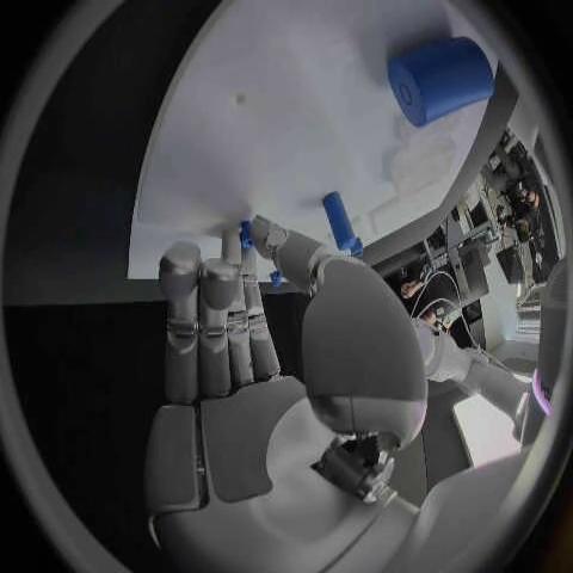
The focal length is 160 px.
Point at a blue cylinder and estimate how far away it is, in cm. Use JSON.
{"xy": [340, 226], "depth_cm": 11.4}
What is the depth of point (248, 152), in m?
0.078
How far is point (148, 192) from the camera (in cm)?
6.8
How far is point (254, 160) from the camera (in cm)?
8.4
